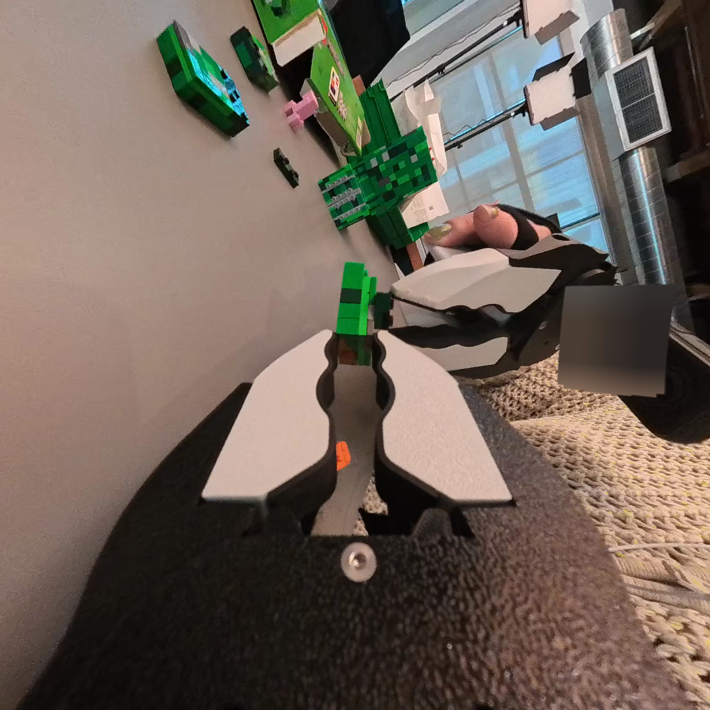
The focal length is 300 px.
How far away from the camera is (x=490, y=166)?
3729 millimetres

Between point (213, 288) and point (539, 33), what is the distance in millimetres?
2311

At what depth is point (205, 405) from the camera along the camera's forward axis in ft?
0.41

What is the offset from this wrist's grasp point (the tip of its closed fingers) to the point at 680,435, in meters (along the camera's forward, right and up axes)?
(0.001, 0.157, -0.048)

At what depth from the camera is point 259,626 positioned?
0.139 feet

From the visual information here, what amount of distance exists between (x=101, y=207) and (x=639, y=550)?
284 millimetres

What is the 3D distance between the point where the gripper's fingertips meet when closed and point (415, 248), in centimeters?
84.4

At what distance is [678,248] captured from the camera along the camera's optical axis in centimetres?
308.4

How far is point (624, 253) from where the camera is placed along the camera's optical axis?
3.37 m

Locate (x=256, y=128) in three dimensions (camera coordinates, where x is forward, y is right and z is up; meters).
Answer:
(0.264, -0.088, 0.201)

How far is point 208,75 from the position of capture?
0.592ft

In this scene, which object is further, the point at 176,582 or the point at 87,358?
the point at 87,358

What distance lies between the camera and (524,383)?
0.34 metres

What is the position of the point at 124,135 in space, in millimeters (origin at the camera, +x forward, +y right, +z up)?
(131, -101, 96)

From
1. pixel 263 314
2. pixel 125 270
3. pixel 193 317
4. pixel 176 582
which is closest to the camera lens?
pixel 176 582

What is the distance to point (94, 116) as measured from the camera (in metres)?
0.12

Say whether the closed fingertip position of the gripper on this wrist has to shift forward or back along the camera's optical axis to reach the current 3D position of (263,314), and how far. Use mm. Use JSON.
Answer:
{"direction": "forward", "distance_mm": 43}

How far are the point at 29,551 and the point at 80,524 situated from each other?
10mm

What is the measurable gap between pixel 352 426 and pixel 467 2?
4.86m

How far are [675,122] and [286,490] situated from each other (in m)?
4.60

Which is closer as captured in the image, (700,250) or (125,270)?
(125,270)

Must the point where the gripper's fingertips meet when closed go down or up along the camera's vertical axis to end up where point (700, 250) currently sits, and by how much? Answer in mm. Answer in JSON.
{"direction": "up", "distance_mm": 1023}

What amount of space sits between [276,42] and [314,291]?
1.121ft

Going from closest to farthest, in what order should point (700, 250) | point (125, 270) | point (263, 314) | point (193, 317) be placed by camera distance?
point (125, 270)
point (193, 317)
point (263, 314)
point (700, 250)

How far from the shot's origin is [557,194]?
3.61 meters

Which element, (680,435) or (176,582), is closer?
(176,582)

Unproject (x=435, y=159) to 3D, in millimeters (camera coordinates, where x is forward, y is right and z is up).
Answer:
(609, 164, 400)
